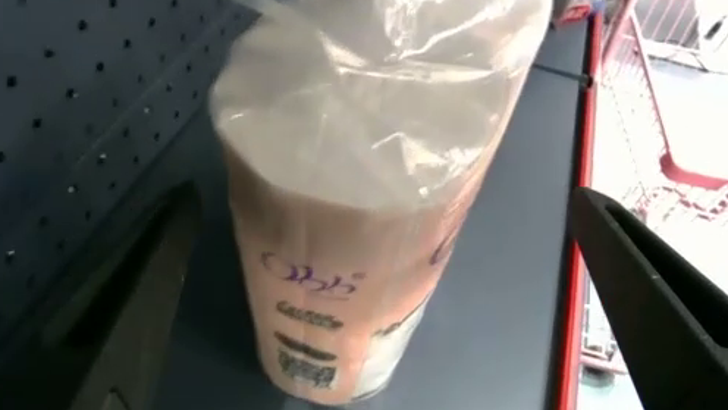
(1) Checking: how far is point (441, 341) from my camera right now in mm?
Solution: About 266 millimeters from the camera.
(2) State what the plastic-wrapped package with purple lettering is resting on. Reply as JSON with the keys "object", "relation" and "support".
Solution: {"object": "plastic-wrapped package", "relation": "on", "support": "dark grey shelf"}
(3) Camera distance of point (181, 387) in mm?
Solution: Close to 245 millimeters.
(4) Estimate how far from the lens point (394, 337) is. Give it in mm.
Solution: About 172 millimeters.
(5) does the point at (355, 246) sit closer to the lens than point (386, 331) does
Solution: Yep.
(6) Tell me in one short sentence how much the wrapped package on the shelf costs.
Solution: I can't tell its price from this photo.
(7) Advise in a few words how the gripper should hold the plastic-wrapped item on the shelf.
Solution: Gently, around its sides, without tearing the plastic.
